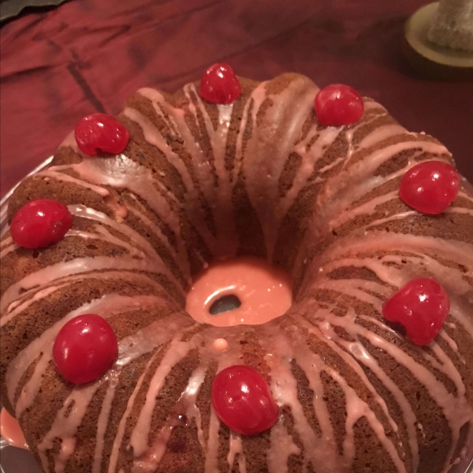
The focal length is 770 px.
**Question:** What's the depth to the maraschino cherry at (418, 309)? (in cm)
**Answer:** ~24.8 cm

**Question:** Looking at this photo, what's the depth of the surface at (263, 265)? (in cm)
**Answer:** ~34.4 cm

**Question:** Identify whichever of the surface at (173, 378) and the surface at (358, 154) lies farther from the camera.
**Answer:** the surface at (358, 154)

**Question:** Q: distance between the maraschino cherry at (418, 309) and the red cherry on cake at (85, 348)? (in cm)
**Answer:** ~10.8 cm

**Question:** Work out how far the red cherry on cake at (85, 348) is from the camera's viewpoint. (in cm)
**Answer:** ~24.8 cm

